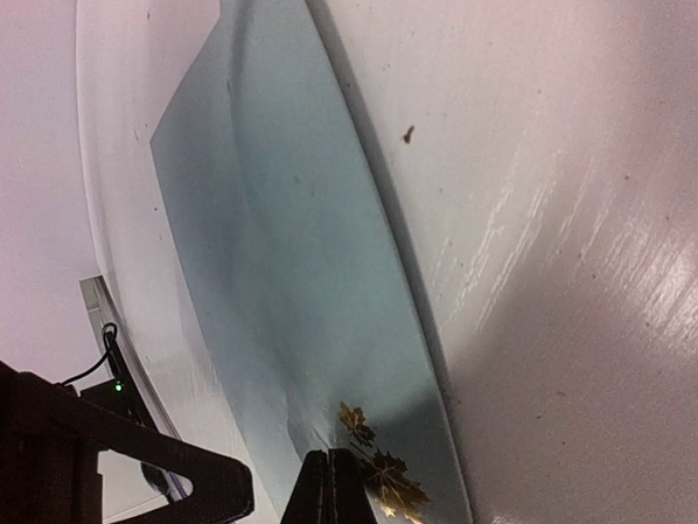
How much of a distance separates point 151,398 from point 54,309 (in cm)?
27.2

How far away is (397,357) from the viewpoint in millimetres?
70

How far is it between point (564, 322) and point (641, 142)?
23 millimetres

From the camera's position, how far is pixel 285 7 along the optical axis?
0.222ft

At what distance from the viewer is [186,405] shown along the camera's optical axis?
0.819 ft

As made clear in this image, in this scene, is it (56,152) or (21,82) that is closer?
(21,82)

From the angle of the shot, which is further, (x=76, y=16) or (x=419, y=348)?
(x=76, y=16)

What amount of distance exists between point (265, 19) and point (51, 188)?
1.614 ft

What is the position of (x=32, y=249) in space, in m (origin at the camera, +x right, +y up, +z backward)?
(-0.424, 0.018, -0.422)

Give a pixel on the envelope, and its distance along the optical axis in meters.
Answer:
(285, 251), 0.091 meters

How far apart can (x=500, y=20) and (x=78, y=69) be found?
0.472 m

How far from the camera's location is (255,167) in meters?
0.092

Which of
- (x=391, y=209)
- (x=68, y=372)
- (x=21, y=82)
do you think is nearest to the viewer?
(x=391, y=209)

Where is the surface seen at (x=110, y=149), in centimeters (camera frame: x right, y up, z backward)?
(-16.6, 7.9, -23.8)

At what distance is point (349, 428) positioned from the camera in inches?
3.56

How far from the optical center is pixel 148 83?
14.2 centimetres

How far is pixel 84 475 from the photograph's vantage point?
98 millimetres

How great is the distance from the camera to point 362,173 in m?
0.065
